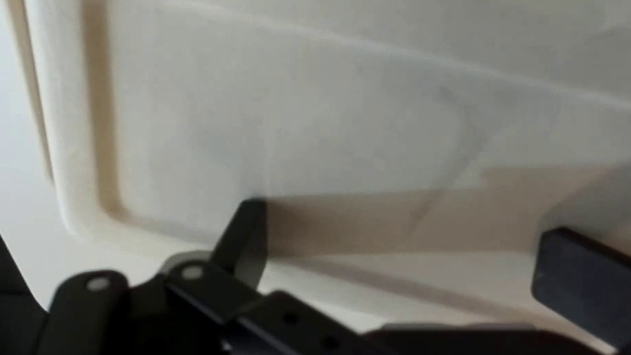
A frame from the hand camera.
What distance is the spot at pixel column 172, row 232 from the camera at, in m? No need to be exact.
In camera coordinates, the spot at pixel column 172, row 232 has a depth of 0.17 m.
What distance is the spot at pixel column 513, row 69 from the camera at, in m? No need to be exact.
In camera coordinates, the spot at pixel column 513, row 69 has a depth of 0.12 m.
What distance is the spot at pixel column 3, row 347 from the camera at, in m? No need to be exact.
In camera coordinates, the spot at pixel column 3, row 347 has a depth of 0.80 m.
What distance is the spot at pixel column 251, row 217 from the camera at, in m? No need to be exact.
In camera coordinates, the spot at pixel column 251, row 217 has a depth of 0.14 m.
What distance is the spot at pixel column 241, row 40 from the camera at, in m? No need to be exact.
In camera coordinates, the spot at pixel column 241, row 40 has a depth of 0.12 m.
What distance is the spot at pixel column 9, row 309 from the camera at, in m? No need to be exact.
In camera coordinates, the spot at pixel column 9, row 309 has a depth of 0.73 m.
